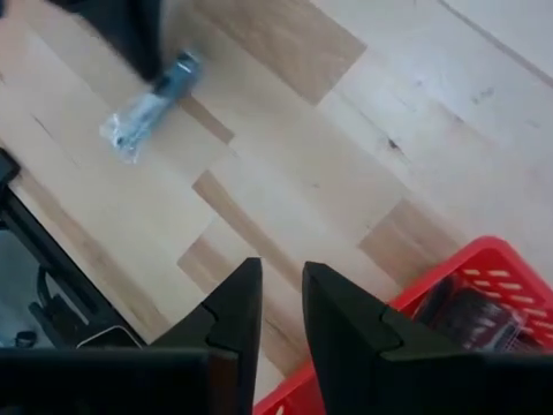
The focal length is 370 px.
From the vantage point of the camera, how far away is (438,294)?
0.651 ft

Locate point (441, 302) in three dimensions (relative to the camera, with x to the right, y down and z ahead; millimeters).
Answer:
(84, 49, 198)

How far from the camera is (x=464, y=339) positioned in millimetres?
186

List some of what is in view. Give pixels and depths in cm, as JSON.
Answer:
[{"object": "red basket", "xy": [454, 311], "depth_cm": 19.4}]

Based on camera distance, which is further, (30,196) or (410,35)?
(30,196)

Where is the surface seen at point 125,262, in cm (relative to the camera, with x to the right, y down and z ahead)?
(-10.3, 3.7, 24.6)

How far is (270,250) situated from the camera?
0.230 metres

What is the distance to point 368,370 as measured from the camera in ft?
0.206

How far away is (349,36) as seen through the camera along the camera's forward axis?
225 mm

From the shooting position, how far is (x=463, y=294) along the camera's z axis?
19.5cm

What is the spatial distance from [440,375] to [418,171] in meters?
0.187

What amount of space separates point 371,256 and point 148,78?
0.177 metres

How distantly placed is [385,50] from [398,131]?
4.8 centimetres

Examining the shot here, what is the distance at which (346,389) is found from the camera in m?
0.073

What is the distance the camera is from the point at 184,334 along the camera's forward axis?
0.199 ft

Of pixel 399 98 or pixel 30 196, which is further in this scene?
pixel 30 196

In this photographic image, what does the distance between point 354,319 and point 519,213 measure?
0.594ft

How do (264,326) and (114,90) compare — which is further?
(114,90)
